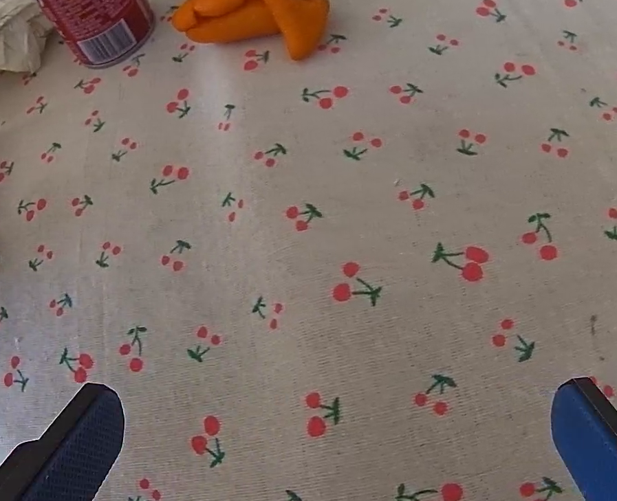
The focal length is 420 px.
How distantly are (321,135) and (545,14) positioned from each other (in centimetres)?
12.7

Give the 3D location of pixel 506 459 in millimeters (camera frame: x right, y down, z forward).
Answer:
(58, 63, 127)

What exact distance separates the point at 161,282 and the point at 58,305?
5.6 centimetres

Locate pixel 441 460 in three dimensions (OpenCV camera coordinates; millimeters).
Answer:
(39, 63, 132)

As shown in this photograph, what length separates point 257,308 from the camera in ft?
0.559

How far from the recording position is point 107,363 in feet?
0.593

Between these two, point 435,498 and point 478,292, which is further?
point 478,292

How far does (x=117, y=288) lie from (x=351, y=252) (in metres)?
0.100

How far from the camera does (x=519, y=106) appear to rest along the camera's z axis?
0.176 m

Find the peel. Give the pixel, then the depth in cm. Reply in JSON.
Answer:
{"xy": [258, 9], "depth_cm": 19.2}

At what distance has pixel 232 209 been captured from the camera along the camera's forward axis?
0.625 feet

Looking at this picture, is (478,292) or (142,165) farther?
(142,165)

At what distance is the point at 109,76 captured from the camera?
241 millimetres

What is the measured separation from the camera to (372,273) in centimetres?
16.2

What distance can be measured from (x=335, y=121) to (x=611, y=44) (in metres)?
0.137

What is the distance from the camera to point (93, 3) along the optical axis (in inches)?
7.92

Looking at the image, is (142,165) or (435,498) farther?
(142,165)

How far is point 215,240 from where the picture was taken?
18.8 centimetres
